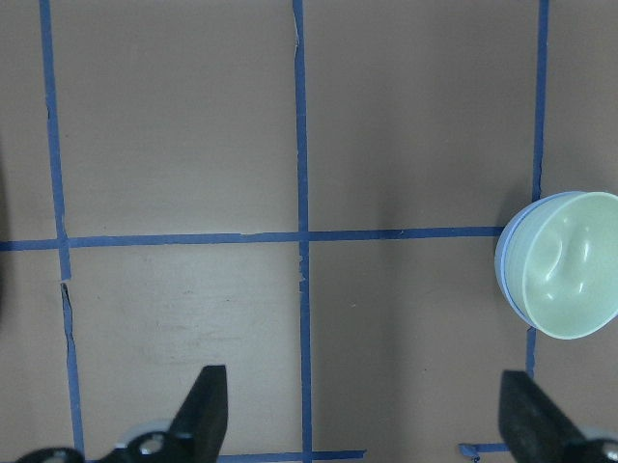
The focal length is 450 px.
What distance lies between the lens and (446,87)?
0.448 meters

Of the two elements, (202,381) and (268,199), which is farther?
(268,199)

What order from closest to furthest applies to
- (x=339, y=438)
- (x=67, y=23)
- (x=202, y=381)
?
(x=202, y=381), (x=67, y=23), (x=339, y=438)

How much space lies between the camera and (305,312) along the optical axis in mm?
471

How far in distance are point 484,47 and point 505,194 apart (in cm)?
14.8

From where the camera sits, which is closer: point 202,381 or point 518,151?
point 202,381

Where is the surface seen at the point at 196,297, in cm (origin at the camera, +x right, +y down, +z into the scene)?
(-12.0, 6.7, 46.6)

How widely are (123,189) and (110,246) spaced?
2.36 inches

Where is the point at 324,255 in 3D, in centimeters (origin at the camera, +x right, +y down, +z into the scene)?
(1.4, 2.3, 46.5)

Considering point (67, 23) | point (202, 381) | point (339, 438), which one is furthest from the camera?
point (339, 438)

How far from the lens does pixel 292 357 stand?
18.77 inches

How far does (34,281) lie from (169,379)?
0.564 feet

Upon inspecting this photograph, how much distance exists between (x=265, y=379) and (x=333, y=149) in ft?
0.832

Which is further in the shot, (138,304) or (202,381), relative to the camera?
(138,304)

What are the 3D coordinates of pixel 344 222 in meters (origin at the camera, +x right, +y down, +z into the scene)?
(0.034, -0.011, 0.461)

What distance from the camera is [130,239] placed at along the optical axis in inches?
17.99

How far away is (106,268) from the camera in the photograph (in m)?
0.460

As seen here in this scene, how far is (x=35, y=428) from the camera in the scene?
1.571ft

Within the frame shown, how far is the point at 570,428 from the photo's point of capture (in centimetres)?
11.2

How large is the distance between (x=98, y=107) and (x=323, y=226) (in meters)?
0.252

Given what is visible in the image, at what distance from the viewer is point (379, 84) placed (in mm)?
446

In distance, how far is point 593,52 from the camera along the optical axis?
448mm

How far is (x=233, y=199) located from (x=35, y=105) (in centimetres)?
21.3
